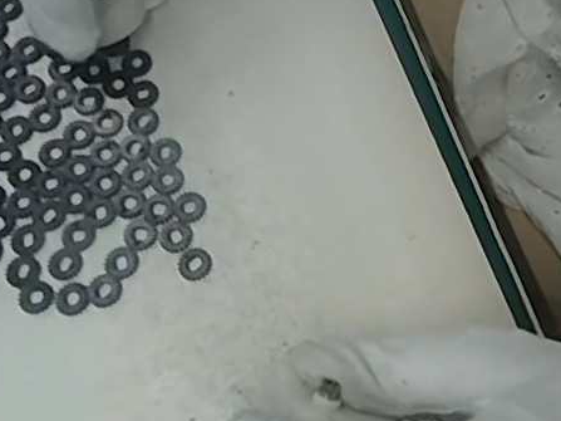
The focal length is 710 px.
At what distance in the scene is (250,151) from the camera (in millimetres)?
250

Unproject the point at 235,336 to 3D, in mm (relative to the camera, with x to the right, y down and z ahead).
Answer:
(-14, 40, 232)

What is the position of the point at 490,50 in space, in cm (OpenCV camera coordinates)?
(11.2, -8.6, 36.7)

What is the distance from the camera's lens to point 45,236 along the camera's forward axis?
0.249 m

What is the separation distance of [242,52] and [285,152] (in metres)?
0.044

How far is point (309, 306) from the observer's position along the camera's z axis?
0.228 metres

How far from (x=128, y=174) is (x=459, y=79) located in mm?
198

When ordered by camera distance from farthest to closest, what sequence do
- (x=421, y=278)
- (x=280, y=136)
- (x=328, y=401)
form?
(x=280, y=136) → (x=421, y=278) → (x=328, y=401)

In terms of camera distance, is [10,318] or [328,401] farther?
[10,318]

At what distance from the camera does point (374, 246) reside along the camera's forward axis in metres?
0.233

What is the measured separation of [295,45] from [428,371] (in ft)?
0.440

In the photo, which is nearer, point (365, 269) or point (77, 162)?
point (365, 269)

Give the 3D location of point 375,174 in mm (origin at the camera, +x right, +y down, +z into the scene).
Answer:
(33, -13, 241)

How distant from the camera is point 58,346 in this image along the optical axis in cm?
23.8

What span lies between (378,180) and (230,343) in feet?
0.238

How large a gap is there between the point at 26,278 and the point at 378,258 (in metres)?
0.114

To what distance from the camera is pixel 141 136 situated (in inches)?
10.07

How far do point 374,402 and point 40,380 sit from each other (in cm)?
10.9

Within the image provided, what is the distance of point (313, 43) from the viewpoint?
10.38 inches

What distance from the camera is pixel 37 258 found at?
247 mm

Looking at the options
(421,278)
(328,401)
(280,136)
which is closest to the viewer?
(328,401)

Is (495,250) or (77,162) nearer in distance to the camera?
(495,250)

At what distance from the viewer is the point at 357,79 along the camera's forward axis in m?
0.255
